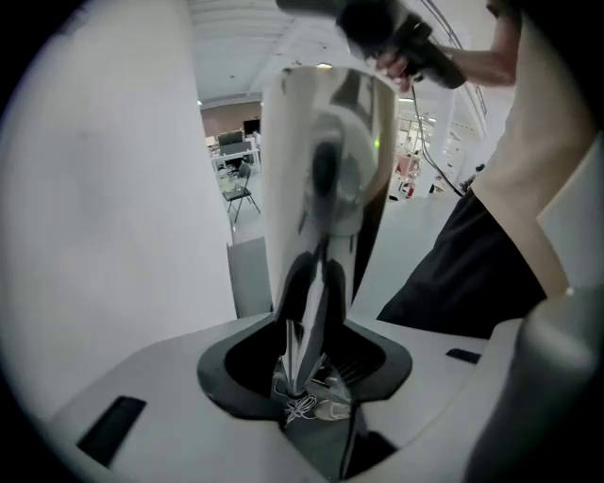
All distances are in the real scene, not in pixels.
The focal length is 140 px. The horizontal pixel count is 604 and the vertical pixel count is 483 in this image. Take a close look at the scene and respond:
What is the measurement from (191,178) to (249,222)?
1.556 metres

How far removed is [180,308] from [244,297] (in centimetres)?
74.7

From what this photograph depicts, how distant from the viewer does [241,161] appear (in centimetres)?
374.1

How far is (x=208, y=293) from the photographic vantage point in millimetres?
519

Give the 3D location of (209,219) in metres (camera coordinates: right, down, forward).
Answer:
(-0.698, -0.178, 0.957)

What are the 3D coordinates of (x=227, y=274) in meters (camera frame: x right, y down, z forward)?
(-0.574, 0.240, 1.008)

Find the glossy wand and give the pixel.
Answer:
(326, 179)

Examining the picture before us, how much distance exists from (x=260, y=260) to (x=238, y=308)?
0.473 metres

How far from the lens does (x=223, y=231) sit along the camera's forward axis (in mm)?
1394

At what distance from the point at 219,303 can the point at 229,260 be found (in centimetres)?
73.1

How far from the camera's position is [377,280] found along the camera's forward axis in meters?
1.282

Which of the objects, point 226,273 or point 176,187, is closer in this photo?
point 176,187

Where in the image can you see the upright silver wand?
(326, 141)

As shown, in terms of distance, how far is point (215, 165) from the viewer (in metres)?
3.193

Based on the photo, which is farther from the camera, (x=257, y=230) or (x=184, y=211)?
(x=257, y=230)

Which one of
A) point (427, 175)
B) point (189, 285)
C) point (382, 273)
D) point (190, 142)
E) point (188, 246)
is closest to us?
point (189, 285)

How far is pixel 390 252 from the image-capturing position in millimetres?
1524

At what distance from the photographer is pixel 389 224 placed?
1.905 m

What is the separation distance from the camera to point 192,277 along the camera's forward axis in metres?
0.430
